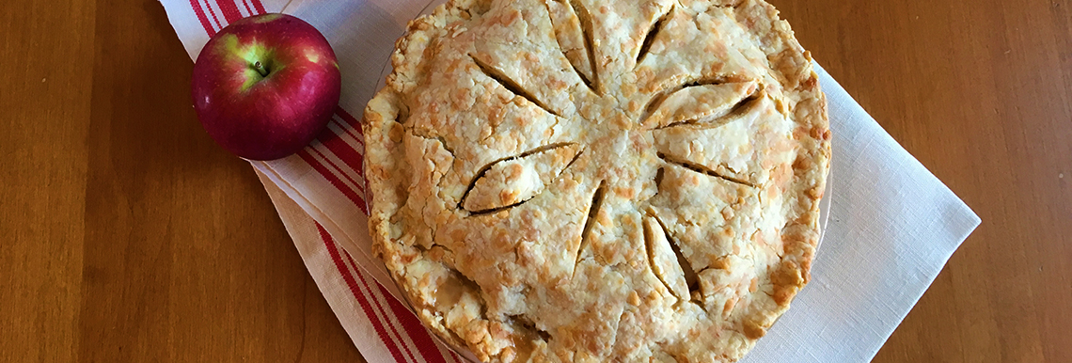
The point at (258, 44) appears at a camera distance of 38.9 centimeters.
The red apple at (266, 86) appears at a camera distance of 38.0 centimeters.
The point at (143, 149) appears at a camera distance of 42.9 centimeters.
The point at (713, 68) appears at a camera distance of 35.3 centimeters.
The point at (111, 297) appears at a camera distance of 41.8 centimeters.
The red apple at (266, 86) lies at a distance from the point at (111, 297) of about 15.2 centimeters.
